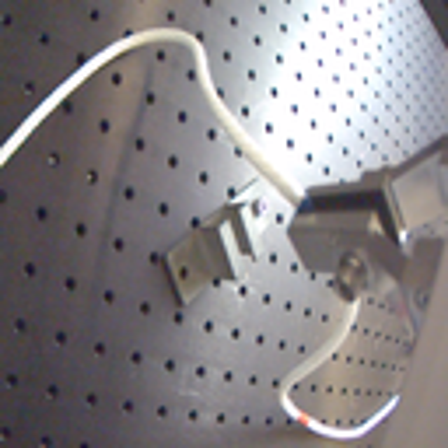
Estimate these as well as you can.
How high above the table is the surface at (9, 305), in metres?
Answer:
0.000
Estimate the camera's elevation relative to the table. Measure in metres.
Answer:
0.218
